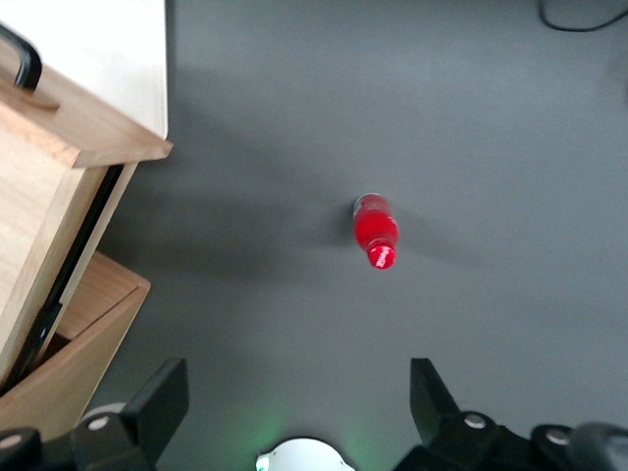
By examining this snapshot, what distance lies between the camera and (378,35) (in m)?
0.491

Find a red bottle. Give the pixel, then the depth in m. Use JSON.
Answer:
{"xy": [377, 233], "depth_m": 0.420}

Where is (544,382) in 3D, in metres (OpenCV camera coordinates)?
(0.388, 0.252, 0.645)

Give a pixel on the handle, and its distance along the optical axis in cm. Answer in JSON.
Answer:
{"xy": [25, 61], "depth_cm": 26.9}

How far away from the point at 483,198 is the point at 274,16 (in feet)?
1.259

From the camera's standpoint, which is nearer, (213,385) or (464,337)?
(464,337)

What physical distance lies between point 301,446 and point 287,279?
33.2 cm

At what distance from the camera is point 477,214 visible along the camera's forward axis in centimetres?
56.0

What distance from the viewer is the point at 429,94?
20.12 inches

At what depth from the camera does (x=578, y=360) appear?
62.9 cm

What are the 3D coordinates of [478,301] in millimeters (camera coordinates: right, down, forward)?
(256, 105, 604)

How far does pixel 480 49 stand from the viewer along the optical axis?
490 millimetres

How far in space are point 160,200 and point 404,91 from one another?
392 mm

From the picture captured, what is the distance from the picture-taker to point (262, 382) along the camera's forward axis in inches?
26.61

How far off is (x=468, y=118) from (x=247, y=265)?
0.392m

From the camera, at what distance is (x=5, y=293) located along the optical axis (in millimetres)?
370

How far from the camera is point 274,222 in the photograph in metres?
0.580

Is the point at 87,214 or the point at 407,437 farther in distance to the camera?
the point at 407,437

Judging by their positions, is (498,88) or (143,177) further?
(143,177)
